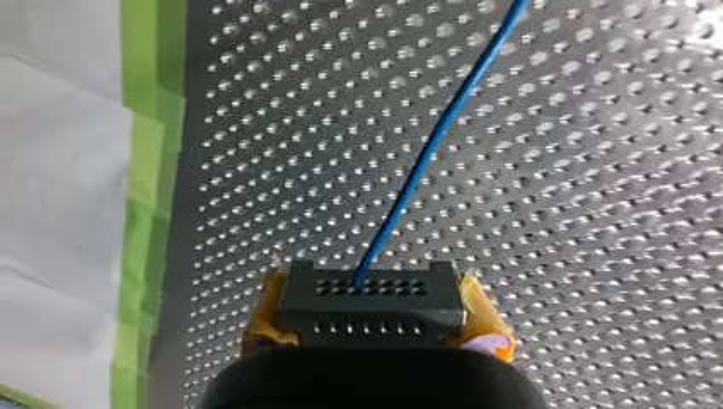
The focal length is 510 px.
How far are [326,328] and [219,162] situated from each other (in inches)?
12.36

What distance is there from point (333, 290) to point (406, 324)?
0.064 feet

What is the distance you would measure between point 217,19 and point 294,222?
0.520 ft

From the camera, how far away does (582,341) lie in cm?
40.6

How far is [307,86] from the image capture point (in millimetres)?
360

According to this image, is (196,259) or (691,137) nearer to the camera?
(691,137)

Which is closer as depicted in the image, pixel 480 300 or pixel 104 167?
pixel 480 300

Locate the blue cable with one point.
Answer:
[435, 144]

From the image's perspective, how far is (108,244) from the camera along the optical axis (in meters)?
0.478

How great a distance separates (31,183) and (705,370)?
1.935 ft

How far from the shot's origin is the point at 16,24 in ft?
1.290

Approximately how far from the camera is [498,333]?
118 millimetres

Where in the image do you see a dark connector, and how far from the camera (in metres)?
(370, 314), 0.116 metres

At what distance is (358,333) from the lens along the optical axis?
118 mm

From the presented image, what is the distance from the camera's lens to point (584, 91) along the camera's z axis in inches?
12.62

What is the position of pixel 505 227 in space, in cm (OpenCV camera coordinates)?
(10.4, 0.6, 37.6)

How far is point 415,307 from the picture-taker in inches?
4.60

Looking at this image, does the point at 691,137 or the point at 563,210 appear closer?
the point at 691,137

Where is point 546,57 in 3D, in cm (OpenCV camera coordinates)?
(11.2, -9.9, 31.5)
